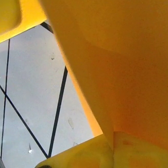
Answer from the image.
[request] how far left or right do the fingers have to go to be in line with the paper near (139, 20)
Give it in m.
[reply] 0.011 metres to the right, more or less.
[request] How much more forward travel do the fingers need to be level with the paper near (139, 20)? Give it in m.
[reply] Close to 0.016 metres.
